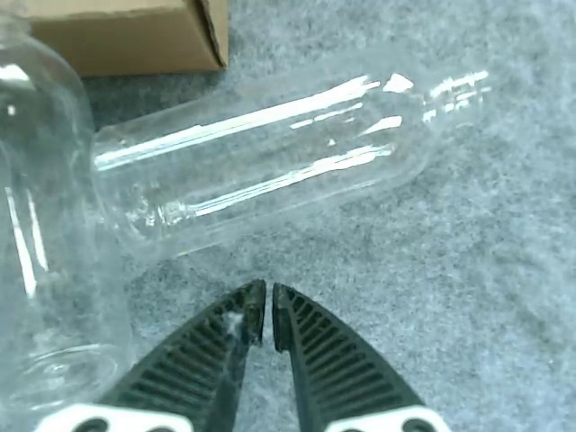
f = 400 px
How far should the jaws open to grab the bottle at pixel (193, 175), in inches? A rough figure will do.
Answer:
2 inches.
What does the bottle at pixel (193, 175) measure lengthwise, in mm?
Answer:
141 millimetres.
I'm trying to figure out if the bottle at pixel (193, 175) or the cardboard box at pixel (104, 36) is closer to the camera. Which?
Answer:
The cardboard box.
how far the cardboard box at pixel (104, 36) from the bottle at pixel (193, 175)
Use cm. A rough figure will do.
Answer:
5 centimetres.
